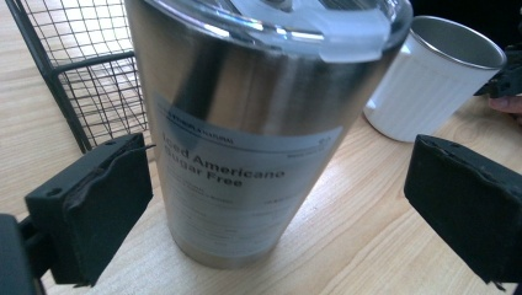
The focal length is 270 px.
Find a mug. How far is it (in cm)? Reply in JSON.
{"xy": [430, 86], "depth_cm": 23.4}
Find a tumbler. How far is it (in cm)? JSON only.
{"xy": [246, 123], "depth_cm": 7.2}
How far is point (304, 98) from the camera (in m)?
0.067
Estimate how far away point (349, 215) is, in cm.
22.1
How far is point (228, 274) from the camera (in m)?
0.177
